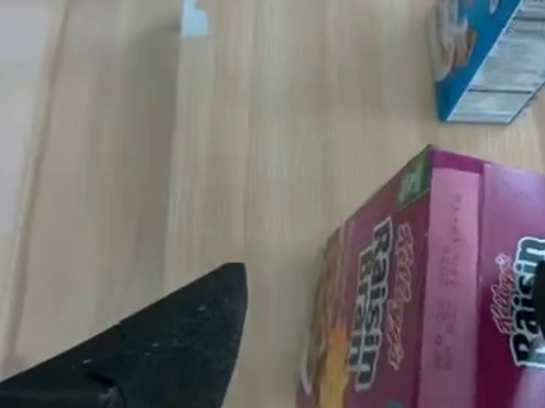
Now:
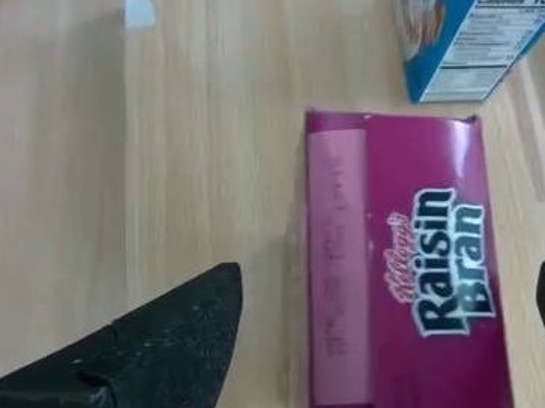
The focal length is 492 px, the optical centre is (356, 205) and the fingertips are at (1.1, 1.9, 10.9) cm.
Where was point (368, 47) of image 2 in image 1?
[402, 66]
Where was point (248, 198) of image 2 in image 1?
[281, 202]
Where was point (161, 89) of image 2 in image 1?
[209, 94]
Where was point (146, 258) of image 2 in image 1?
[183, 257]
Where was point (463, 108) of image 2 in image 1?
[488, 129]
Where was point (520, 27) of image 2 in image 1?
out of view
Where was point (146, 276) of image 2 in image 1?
[181, 275]
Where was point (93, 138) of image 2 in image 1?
[143, 137]
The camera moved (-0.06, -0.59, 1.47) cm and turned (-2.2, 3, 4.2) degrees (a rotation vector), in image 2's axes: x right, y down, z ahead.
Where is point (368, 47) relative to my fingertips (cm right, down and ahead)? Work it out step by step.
Same point in image 1: (402, 66)
Lens distortion: small
Corrected for the turn = (402, 66) rotated by (2.2, -3, -4.2) degrees = (365, 44)
Parallax in x = 365 − 368 = -3 px, too small to triangulate
Depth ≈ 26.1 cm
Right of the camera = (x − centre x) × depth / focal length = (368 − 356) × 26.1 / 492 = 0.6 cm
Down from the camera = (y − centre y) × depth / focal length = (47 − 205) × 26.1 / 492 = -8.4 cm
Offset = (right, down, depth) − fingertips = (0.6, -8.4, 26.1) − (1.1, 1.9, 10.9) = (-0.5, -10.3, 15.2) cm
Between the fingers? no
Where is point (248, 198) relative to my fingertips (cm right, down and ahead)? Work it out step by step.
Same point in image 1: (281, 202)
Lens distortion: small
Corrected for the turn = (281, 202) rotated by (2.2, -3, -4.2) degrees = (254, 190)
Parallax in y = 190 − 198 = -8 px, too small to triangulate
Depth ≈ 22.5 cm
Right of the camera = (x − centre x) × depth / focal length = (248 − 356) × 22.5 / 492 = -4.9 cm
Down from the camera = (y − centre y) × depth / focal length = (198 − 205) × 22.5 / 492 = -0.3 cm
Offset = (right, down, depth) − fingertips = (-4.9, -0.3, 22.5) − (1.1, 1.9, 10.9) = (-6.0, -2.2, 11.6) cm
Between the fingers? no
